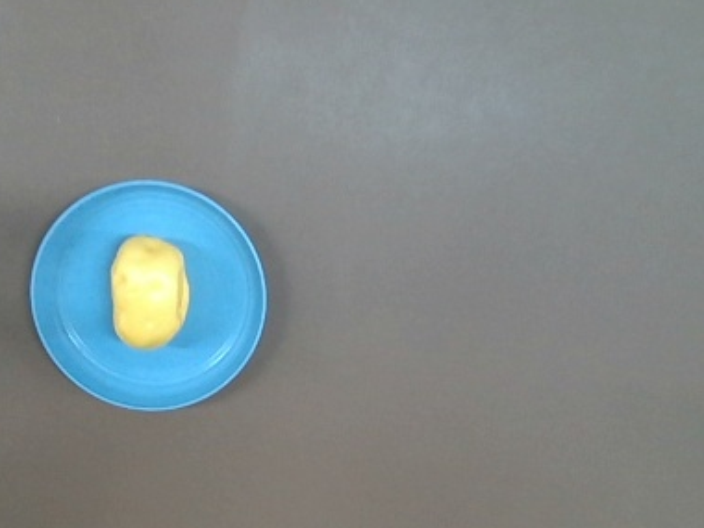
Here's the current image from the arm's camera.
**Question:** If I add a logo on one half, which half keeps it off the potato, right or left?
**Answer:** Right.

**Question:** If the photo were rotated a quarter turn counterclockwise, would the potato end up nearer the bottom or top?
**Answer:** Bottom.

